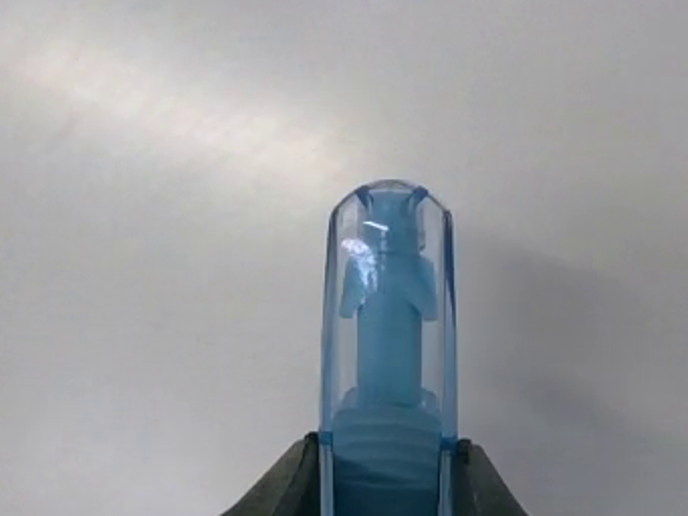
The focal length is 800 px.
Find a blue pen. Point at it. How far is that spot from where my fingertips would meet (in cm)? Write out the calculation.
Where the fingertips would meet: at (388, 463), depth ≈ 14.9 cm
Blue pen: at (390, 277), depth ≈ 12.6 cm
Forward = object depth - fingertip depth = 12.6 - 14.9 = -2.3 cm
Right of the fingertips ≈ 0.1 cm
Down from the fingertips ≈ -3.2 cm
Straight-line distance = √(forward² + right² + down²) = √((-2.3)² + 0.1² + (-3.2)²) = 3.9 cm
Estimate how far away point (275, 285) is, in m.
0.231
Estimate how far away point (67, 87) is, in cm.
22.2
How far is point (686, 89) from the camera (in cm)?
22.3
